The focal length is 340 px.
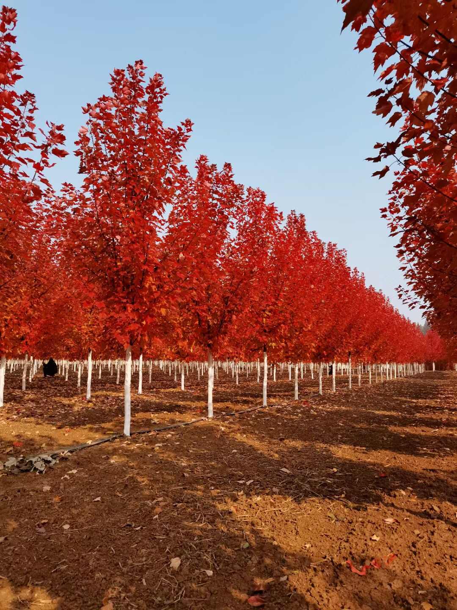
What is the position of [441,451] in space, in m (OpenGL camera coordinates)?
(4.82, -3.32, -7.76)

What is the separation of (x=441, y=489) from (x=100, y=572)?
17.0ft

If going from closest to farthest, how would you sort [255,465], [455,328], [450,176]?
[450,176] < [255,465] < [455,328]

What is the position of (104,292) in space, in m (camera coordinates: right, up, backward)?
(-2.97, 0.29, -8.22)

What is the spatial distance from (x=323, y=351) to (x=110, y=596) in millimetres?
17771

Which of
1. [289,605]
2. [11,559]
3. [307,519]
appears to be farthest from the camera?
[307,519]

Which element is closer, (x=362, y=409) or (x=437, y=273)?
(x=437, y=273)

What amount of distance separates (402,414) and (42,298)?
49.6 ft

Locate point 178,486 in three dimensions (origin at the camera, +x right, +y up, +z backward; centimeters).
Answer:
(-80, -292, -552)

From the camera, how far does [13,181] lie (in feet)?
16.2

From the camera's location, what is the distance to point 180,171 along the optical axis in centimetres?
829

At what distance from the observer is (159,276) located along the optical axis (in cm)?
779

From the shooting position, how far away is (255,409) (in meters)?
13.8

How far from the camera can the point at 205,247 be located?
9008 millimetres

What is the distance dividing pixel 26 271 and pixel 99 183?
6.23 metres

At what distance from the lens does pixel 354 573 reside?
135 inches

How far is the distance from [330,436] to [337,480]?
3503 millimetres

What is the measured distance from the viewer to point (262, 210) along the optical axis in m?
14.1

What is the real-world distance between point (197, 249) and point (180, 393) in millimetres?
14854

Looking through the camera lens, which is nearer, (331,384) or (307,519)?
(307,519)

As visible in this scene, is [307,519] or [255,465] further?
[255,465]

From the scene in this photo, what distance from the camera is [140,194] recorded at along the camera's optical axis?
793 centimetres

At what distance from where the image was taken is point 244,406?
1507 cm
